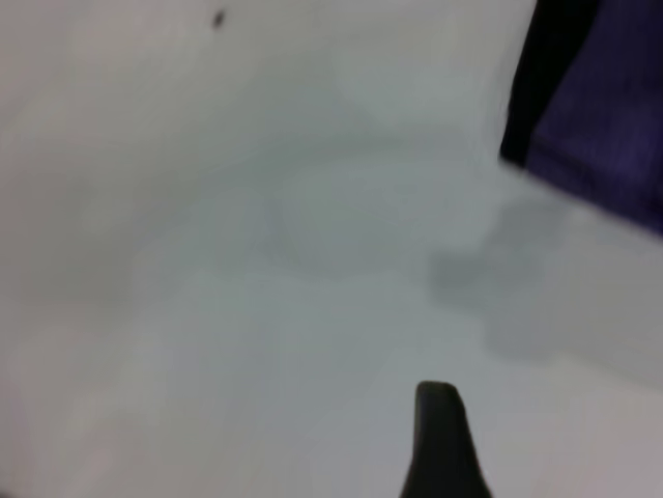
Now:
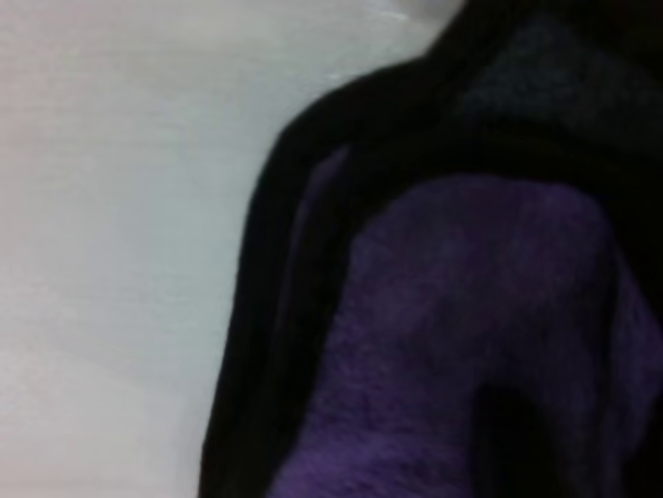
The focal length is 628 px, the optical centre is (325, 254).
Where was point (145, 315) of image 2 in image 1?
[454, 29]
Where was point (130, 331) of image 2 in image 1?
[442, 41]
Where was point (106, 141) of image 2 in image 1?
out of view
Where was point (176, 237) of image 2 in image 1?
out of view
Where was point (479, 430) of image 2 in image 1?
on the gripper
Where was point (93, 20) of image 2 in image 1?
out of view
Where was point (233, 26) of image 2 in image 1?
out of view
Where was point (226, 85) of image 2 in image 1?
out of view
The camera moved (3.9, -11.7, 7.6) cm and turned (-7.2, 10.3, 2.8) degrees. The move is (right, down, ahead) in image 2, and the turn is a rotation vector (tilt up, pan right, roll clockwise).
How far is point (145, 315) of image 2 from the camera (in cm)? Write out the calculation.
Same point in image 1: (454, 29)
Lens distortion: small
Without the rotation = (454, 29) rotated by (7.2, -10.3, -2.8) degrees = (330, -63)
Disparity in y = -63 - 315 = -378 px
Pixels from centre = -63 - 254 = -317 px
Depth = (focal length * move down - pixels from centre * move ahead) / disparity = (628 * (-11.7) - (-317) * 7.6) / (-378) = (-7347.6 - (-2409.2)) / (-378) = -4938.4 / (-378) = 13.1 cm
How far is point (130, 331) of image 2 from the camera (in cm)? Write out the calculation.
Same point in image 1: (442, 41)
Lens distortion: small
Without the rotation = (442, 41) rotated by (7.2, -10.3, -2.8) degrees = (318, -50)
Disparity in y = -50 - 331 = -381 px
Pixels from centre = -50 - 254 = -304 px
Depth = (focal length * move down - pixels from centre * move ahead) / disparity = (628 * (-11.7) - (-304) * 7.6) / (-381) = (-7347.6 - (-2310.4)) / (-381) = -5037.2 / (-381) = 13.2 cm
